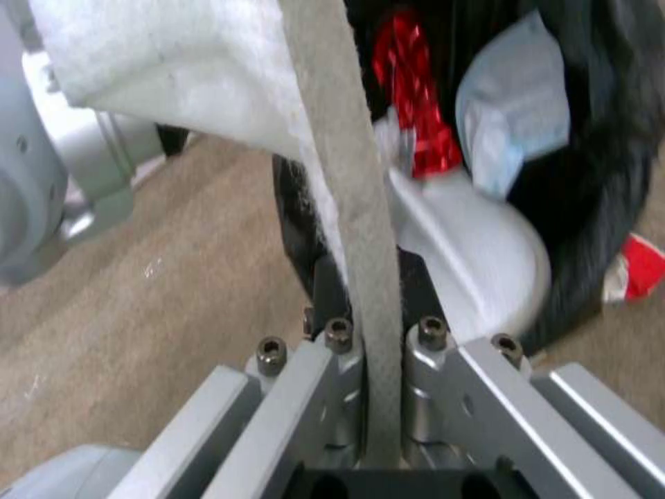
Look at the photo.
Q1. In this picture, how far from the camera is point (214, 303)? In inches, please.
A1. Around 27.4 inches.

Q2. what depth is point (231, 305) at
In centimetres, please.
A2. Around 68.5 centimetres.

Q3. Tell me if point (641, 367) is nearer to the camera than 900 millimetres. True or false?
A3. True.

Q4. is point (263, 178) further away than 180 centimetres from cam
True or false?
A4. False.

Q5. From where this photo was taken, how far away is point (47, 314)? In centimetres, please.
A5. Around 79.2 centimetres.

